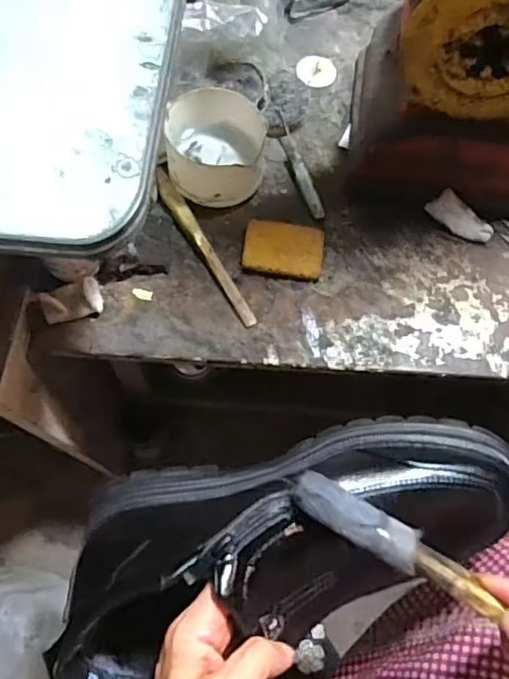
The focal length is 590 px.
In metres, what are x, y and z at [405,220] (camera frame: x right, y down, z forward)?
(0.143, -0.113, 0.546)

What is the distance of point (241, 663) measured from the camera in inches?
10.99

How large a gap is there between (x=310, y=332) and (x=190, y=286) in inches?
4.50

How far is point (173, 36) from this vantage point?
381 mm

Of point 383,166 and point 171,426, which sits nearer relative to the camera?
point 383,166

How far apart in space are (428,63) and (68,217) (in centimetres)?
28.8

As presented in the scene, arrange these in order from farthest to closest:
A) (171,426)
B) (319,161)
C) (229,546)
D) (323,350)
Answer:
1. (171,426)
2. (319,161)
3. (323,350)
4. (229,546)

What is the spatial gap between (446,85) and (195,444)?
592 mm

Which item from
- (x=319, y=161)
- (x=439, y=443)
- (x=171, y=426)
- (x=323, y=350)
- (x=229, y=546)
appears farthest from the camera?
(x=171, y=426)

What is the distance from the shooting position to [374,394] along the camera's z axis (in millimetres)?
707

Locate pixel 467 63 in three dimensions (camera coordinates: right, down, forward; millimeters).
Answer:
(157, -204, 421)

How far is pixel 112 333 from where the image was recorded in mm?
501

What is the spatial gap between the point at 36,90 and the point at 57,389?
0.316 m

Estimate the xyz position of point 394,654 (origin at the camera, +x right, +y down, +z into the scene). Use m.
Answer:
(0.101, 0.226, 0.425)

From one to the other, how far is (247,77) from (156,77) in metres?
0.239

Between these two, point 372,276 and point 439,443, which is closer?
point 439,443

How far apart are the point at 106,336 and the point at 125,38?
0.764 ft

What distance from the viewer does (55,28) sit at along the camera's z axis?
1.239 feet

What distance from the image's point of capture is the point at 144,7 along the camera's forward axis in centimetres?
38.2

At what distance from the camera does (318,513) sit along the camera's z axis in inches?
12.35

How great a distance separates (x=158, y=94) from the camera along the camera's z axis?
0.356 m

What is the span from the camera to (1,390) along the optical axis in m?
0.483

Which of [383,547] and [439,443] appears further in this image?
[439,443]
